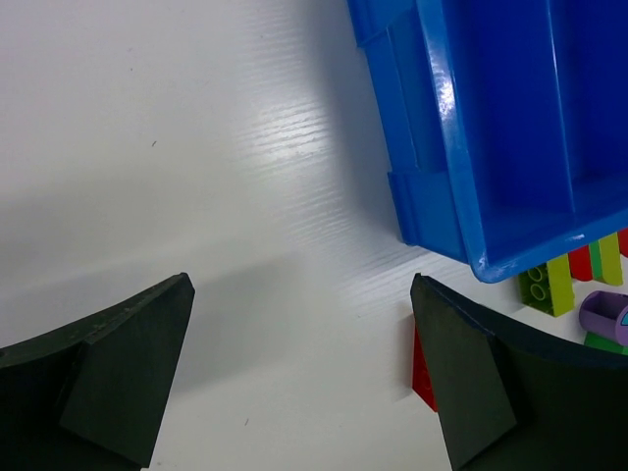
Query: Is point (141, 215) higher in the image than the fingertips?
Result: yes
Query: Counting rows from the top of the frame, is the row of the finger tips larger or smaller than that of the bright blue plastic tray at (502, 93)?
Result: larger
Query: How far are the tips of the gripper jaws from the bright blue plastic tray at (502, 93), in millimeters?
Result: 197
